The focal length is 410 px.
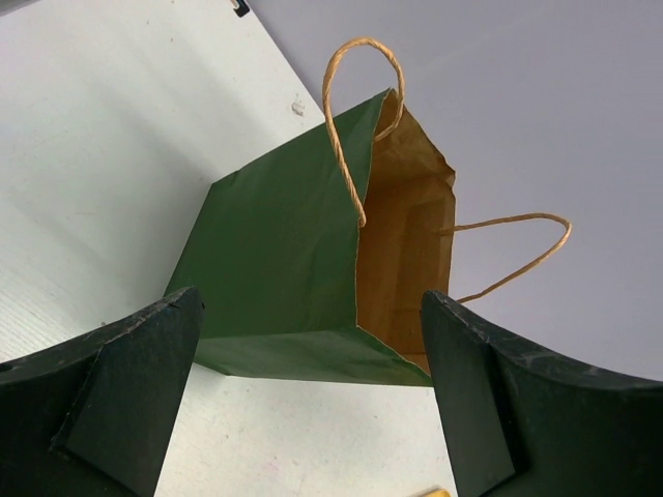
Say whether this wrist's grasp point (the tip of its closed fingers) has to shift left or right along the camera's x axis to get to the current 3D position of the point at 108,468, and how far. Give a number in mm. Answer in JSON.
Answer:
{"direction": "left", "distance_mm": 42}

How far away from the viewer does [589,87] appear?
0.541 meters

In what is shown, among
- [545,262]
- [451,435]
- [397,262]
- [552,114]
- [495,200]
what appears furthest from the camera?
[545,262]

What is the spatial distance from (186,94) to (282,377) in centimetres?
36.0

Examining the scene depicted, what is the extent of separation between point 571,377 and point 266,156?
0.383m

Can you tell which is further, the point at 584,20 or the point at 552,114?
the point at 552,114

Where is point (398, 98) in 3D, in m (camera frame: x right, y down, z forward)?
(0.058, -0.120, 0.317)

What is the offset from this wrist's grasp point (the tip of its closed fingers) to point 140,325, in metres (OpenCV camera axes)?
(-0.042, 0.002, -0.045)

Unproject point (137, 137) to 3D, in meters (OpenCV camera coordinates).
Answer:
(-0.205, -0.127, 0.443)

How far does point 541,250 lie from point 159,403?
79.3cm

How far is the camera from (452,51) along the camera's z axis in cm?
57.2

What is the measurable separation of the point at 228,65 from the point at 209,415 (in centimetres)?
45.6

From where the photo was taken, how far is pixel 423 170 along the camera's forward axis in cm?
37.3

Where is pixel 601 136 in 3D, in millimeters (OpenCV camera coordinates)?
(400, -168, 579)

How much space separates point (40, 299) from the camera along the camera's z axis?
1.151ft

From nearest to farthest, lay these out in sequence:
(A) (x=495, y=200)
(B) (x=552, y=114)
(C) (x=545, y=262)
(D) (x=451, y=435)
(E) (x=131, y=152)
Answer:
(D) (x=451, y=435), (E) (x=131, y=152), (B) (x=552, y=114), (A) (x=495, y=200), (C) (x=545, y=262)

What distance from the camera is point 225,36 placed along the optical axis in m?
0.568

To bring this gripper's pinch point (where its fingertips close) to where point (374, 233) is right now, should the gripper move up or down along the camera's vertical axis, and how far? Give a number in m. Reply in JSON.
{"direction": "up", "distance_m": 0.036}

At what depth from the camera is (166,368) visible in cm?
11.8

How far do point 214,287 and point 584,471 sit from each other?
33.1cm

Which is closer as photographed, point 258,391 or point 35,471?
point 35,471

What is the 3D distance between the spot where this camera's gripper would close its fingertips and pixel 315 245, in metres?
0.137

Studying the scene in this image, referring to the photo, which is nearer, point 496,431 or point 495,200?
point 496,431

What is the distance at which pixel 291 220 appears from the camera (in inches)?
12.77

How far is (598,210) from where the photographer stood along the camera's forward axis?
0.663m

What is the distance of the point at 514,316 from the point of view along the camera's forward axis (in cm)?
92.0

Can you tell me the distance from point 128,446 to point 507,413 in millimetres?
86
